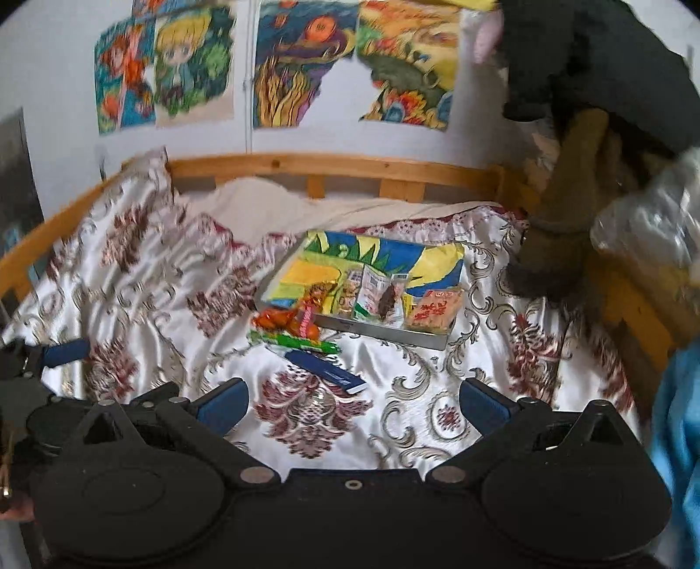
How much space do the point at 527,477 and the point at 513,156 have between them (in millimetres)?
966

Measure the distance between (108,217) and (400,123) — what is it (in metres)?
0.746

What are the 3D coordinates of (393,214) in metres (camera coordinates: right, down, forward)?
(0.095, -0.213, 0.774)

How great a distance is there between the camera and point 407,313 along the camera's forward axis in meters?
0.559

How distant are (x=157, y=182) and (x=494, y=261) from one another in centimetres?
79.2

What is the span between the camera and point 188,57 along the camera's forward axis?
0.617 m

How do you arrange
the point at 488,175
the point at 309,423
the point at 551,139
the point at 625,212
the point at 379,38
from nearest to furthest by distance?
the point at 625,212 < the point at 309,423 < the point at 551,139 < the point at 379,38 < the point at 488,175

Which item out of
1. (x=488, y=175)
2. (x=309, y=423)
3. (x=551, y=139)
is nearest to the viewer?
(x=309, y=423)

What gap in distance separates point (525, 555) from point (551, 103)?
1.999ft

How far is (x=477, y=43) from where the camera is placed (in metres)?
0.462

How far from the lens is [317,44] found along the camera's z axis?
2.073 ft

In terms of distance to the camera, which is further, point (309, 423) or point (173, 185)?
point (173, 185)

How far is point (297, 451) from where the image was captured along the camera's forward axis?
0.388 metres

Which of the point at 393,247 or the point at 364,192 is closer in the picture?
the point at 393,247

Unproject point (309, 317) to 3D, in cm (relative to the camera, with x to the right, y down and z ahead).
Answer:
(-7.4, 2.4, 53.6)

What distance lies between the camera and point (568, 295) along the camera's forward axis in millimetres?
524

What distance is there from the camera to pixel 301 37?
2.025 ft

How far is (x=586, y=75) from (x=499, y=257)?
40.3cm

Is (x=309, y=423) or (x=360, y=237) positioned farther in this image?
(x=360, y=237)

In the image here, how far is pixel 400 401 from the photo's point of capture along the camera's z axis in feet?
1.477

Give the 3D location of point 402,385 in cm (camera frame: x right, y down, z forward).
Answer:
(7.1, 12.2, 47.0)

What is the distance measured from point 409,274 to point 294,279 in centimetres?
23.4

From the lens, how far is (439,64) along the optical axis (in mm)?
656
